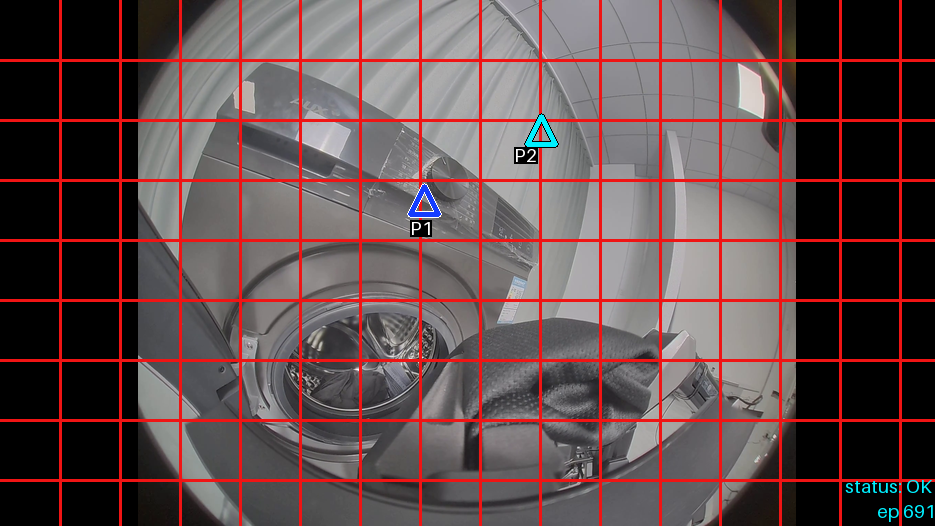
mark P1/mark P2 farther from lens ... mark P2
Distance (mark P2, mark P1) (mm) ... 1699
